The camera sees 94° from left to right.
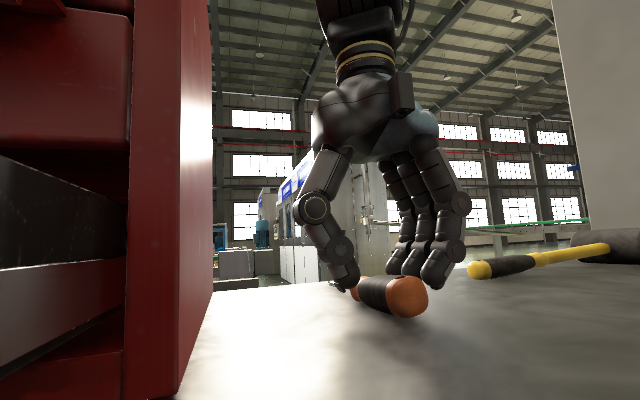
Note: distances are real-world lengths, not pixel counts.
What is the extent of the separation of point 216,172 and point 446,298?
604.80 inches

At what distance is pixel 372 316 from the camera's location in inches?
9.78

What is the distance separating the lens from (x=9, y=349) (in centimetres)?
7.6

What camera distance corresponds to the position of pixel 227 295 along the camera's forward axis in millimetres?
395

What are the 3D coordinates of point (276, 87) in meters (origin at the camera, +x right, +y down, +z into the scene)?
(-2.321, -6.002, 16.067)

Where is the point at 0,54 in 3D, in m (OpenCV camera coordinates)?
(-0.140, -0.064, 0.132)

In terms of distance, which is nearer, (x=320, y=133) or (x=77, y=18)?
(x=77, y=18)

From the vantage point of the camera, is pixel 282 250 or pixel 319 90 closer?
pixel 282 250

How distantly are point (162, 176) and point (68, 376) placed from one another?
0.295ft

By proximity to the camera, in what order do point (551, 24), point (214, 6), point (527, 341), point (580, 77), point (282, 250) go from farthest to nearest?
point (551, 24) > point (214, 6) > point (282, 250) > point (580, 77) > point (527, 341)

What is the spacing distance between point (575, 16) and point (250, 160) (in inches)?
589.11

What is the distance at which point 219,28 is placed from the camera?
37.930 feet

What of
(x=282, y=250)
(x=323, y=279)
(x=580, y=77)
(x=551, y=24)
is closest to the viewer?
(x=580, y=77)

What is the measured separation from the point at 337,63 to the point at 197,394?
28.5 cm

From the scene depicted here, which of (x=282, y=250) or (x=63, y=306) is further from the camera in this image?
(x=282, y=250)

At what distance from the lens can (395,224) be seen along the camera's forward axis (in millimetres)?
4033

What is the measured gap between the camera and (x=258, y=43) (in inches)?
501.56

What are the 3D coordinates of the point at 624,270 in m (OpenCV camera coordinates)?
(0.425, 0.098, 0.420)

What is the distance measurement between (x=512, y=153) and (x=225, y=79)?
19487 mm

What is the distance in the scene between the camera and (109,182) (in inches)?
9.93

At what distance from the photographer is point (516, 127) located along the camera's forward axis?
2156.0 centimetres

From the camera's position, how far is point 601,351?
6.07 inches

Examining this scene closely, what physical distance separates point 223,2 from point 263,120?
6.373 m
